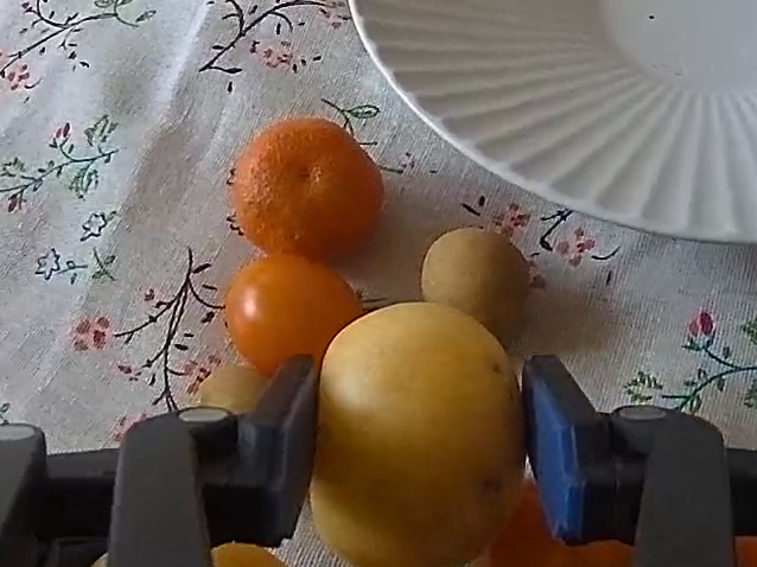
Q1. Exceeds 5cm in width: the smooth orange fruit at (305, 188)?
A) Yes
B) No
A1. B) No

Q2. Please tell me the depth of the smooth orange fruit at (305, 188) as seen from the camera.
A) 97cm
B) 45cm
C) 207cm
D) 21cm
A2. D) 21cm

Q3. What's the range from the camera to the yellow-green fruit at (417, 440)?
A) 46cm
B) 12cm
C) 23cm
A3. B) 12cm

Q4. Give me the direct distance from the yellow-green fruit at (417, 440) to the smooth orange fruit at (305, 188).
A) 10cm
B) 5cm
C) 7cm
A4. A) 10cm

